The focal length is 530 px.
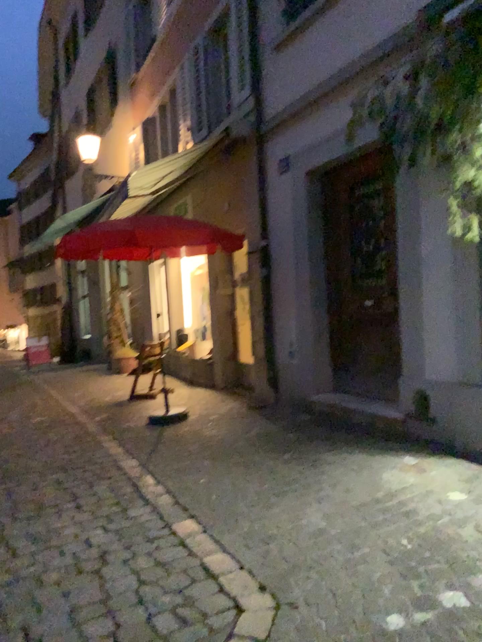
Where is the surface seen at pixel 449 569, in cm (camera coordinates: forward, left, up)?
(230, -90, -110)

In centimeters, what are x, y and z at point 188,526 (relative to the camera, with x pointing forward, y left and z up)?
(297, 29, -119)

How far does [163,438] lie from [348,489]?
6.54 ft

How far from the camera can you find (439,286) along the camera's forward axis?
149 inches

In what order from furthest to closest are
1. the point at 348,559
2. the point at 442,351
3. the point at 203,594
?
1. the point at 442,351
2. the point at 348,559
3. the point at 203,594

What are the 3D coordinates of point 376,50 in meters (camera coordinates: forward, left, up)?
(4.26, -1.09, 2.11)

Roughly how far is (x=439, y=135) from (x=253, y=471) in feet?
8.42

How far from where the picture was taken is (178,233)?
4.86 metres

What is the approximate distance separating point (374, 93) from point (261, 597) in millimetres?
3493

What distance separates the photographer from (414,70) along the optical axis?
3.48 m

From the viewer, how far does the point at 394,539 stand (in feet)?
8.51

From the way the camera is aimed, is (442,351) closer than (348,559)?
No

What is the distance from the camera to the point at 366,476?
11.1 feet

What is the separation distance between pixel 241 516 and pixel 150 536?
511 millimetres

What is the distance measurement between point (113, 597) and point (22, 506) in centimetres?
137

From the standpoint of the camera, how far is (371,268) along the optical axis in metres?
4.78

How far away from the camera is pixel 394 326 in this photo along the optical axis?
4590mm

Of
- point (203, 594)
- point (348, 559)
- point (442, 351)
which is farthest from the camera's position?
point (442, 351)

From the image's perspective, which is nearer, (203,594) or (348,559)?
(203,594)

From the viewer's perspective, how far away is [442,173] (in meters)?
3.70

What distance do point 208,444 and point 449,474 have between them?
1934 mm

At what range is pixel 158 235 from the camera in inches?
191
